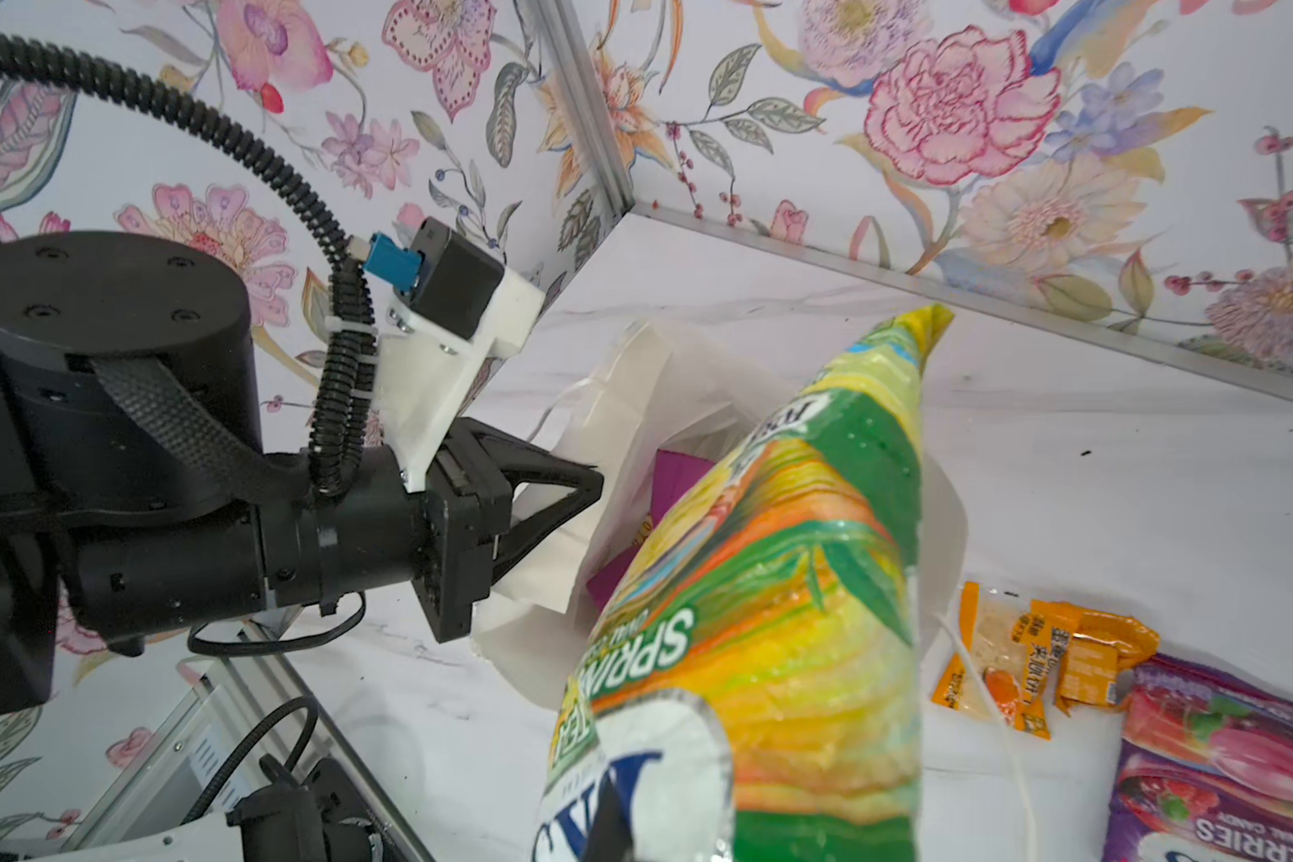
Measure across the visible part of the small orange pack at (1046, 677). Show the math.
True size ≈ 9.4 cm
Edge pixels: (1034, 734), (1063, 602)
Size in pixels = √((1063 − 1034)² + (734 − 602)²) = 135 px
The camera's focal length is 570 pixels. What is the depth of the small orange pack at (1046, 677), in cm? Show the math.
Distance from the camera = focal length × true size / size in pixels = 570 × 9.4 / 135 = 39.7 cm
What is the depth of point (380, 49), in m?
0.561
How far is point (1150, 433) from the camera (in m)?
0.485
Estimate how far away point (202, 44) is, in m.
0.462
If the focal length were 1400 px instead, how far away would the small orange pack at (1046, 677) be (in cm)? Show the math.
Distance from the camera = focal length × true size / size in pixels = 1400 × 9.4 / 135 = 97.5 cm
